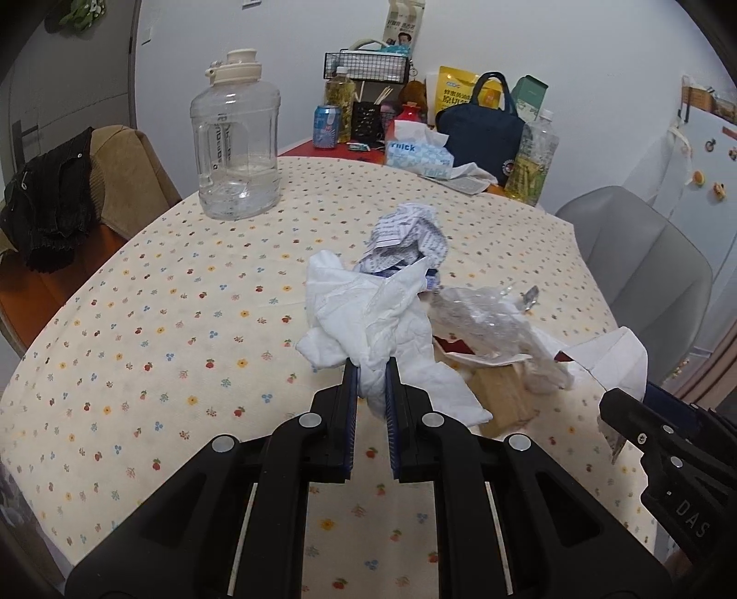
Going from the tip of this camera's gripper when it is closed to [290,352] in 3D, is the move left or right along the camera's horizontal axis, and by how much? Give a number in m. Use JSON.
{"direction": "left", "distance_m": 0.057}

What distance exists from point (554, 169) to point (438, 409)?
1102 millimetres

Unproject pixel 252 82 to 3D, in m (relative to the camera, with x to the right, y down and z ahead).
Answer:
(-0.140, -0.258, 0.250)

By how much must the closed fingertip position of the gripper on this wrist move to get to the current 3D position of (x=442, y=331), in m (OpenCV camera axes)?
(0.052, -0.009, 0.063)

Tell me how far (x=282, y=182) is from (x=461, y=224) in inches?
11.95

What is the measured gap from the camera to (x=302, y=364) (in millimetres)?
197

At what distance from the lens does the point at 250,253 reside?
0.941 feet

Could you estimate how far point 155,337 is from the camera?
0.188 m

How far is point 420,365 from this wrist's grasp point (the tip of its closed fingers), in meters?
0.026

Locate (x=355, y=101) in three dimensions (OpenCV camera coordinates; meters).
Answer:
(-0.037, -0.587, 0.713)

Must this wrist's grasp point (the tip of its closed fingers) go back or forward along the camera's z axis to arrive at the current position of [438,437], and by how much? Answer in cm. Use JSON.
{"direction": "back", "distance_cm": 6.0}

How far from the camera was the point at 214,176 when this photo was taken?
0.300m

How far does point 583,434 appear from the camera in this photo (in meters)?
0.165

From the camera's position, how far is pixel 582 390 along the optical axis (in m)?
0.199

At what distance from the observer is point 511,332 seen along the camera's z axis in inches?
7.07

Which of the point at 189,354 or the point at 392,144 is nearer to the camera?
the point at 189,354

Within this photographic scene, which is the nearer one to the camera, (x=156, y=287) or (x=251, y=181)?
(x=156, y=287)

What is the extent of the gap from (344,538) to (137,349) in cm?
20.8

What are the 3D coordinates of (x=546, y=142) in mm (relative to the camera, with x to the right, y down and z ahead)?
(378, -324, 449)

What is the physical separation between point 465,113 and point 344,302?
64.1cm

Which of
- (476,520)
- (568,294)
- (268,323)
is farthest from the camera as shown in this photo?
(568,294)

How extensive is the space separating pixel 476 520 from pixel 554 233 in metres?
0.567

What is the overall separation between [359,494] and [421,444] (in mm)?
97

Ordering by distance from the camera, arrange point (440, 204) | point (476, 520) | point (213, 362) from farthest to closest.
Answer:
point (440, 204) → point (213, 362) → point (476, 520)

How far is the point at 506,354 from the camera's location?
0.591 ft

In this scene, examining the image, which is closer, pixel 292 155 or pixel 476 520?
pixel 476 520

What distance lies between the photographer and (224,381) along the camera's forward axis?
175mm
